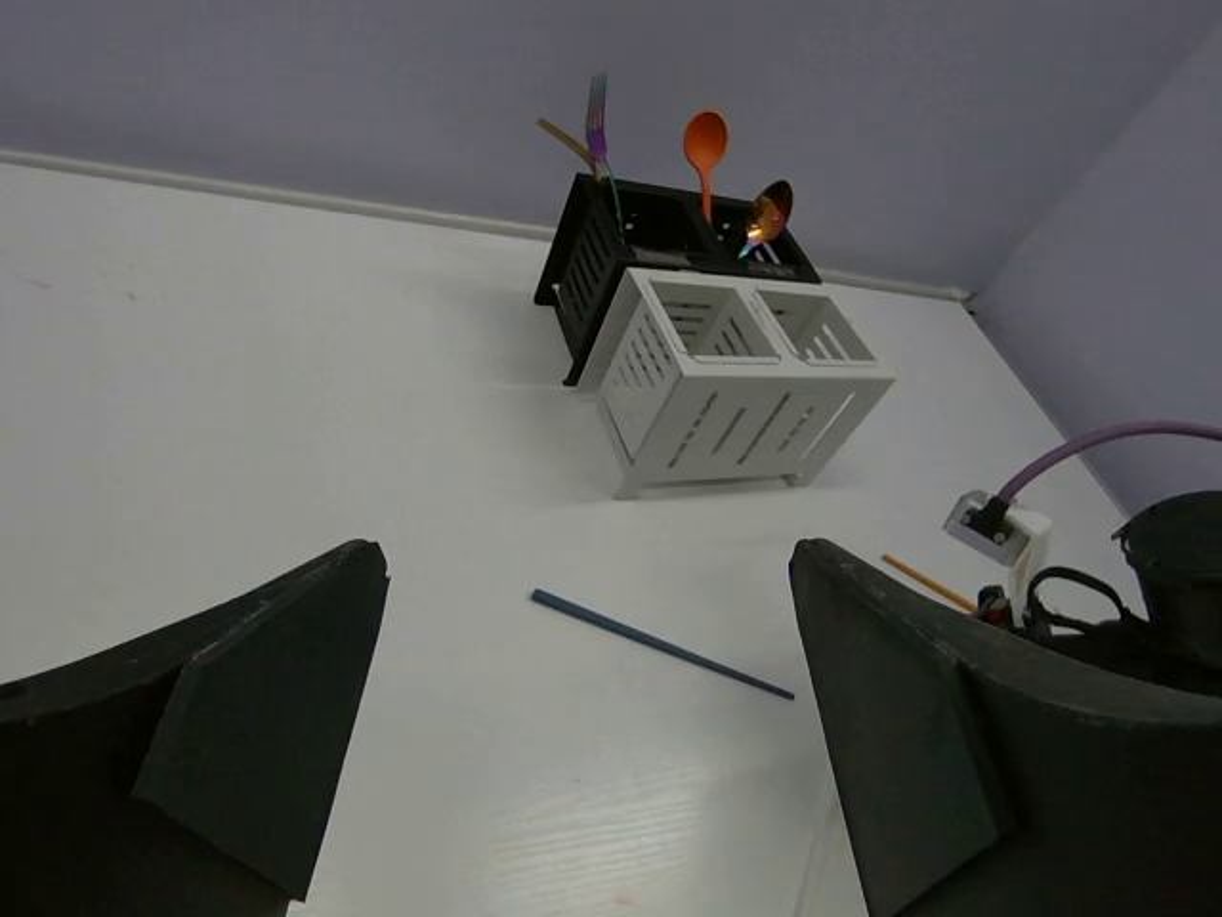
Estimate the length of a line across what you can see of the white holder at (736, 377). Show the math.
True size ≈ 15.4 cm
Opposite edges: (729, 277), (745, 479)
Size in pixels = √((745 - 729)² + (479 - 277)²) = 203 px
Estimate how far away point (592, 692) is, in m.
0.45
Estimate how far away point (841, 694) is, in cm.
12.1
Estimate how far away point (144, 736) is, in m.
0.07
